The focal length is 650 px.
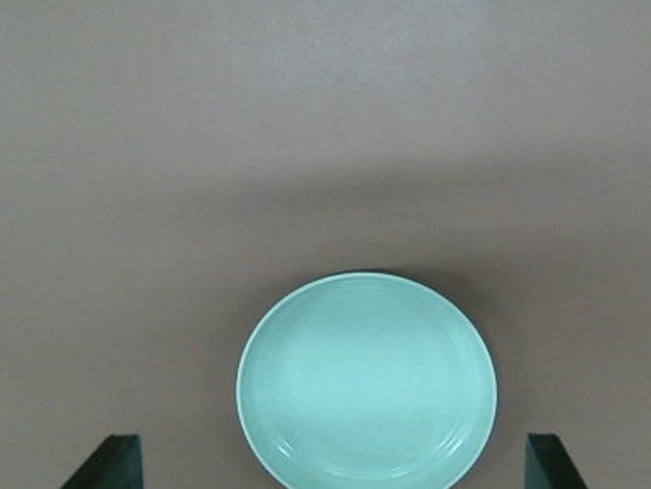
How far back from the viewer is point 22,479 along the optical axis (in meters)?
0.57

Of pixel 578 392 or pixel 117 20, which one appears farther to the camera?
pixel 578 392

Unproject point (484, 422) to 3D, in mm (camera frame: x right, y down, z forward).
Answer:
(122, 135, 495)

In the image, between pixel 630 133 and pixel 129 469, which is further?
pixel 630 133

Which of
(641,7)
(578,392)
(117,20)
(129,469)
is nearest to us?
(129,469)

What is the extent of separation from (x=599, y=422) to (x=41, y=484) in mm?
464

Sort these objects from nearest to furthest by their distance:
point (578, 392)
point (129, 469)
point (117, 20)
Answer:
point (129, 469) < point (117, 20) < point (578, 392)

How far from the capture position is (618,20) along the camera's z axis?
0.44 metres

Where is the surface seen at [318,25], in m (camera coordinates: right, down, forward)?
(-0.005, -0.158, 0.461)

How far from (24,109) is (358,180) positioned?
25.7 centimetres

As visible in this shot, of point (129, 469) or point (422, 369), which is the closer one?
point (129, 469)

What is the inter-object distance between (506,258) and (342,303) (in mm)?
130

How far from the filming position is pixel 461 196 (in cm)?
48.0

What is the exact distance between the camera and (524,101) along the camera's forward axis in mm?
458

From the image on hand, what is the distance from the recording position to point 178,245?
511 mm

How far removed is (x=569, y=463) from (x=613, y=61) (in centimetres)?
39.1

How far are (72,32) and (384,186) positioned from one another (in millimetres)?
255

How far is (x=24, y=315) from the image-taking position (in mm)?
538

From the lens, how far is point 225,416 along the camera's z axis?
54.1 cm

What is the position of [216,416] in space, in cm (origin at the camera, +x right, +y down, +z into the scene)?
(-8.7, 13.8, 54.2)

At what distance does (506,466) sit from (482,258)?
175 millimetres

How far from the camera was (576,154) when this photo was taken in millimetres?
464

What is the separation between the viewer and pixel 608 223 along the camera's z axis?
47.3 centimetres
